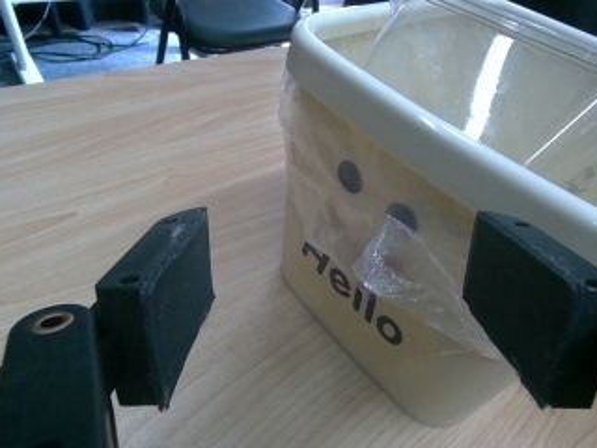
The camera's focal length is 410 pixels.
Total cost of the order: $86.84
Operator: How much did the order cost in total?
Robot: The order cost $86.84 in total.
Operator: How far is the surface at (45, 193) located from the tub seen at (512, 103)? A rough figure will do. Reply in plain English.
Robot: It comes to 0.31 m.
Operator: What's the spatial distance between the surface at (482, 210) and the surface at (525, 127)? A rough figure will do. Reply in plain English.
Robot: Best guess: 0.16 m.
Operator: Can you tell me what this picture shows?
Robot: A cream plastic bin with "Hello" printed on it and clear plastic film over it stands on a wooden table, between two black gripper fingers.
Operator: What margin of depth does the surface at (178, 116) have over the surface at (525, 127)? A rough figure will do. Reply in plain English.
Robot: That's about 0.14 m.
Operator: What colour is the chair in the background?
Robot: Black or very dark
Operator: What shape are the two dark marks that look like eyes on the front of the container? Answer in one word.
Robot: Round
